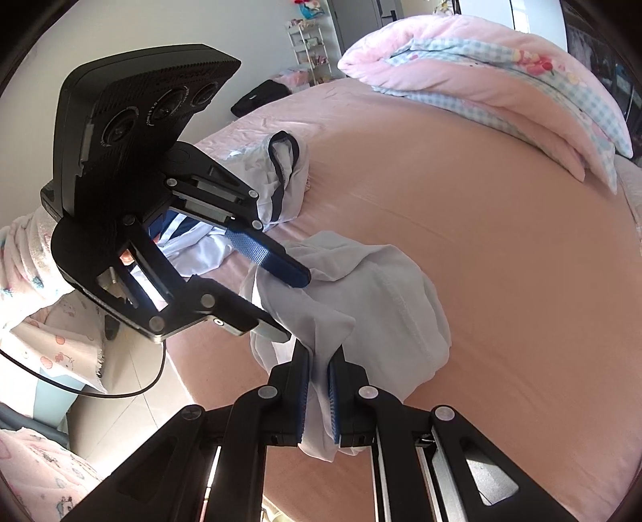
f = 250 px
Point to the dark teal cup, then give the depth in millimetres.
The camera can't see the dark teal cup from here.
Which is farther away in this picture, the surface at column 207, row 258 or the crumpled white garment at column 393, row 304?
It would be the surface at column 207, row 258.
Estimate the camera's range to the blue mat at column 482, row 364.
No blue mat in view, so I can't say.
Where in the image do you see a pink bed sheet, and how far from the camera (in millimetres)?
column 501, row 261, 250 millimetres
